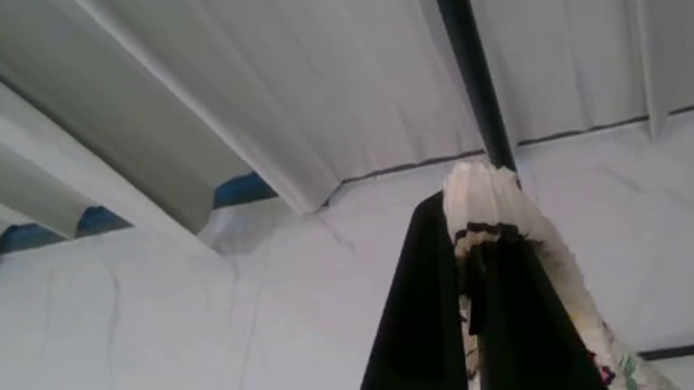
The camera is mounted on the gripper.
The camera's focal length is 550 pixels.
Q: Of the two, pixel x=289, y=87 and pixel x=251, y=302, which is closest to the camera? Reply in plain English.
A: Pixel x=289, y=87 is the nearer one.
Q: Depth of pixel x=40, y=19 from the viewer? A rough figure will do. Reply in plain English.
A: Approximately 1.1 m.
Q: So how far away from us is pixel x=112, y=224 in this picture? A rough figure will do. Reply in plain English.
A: The camera is 2.0 m from pixel x=112, y=224.
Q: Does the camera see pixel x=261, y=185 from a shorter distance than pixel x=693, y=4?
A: No.
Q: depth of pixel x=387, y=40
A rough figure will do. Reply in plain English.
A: Looks like 1.2 m.
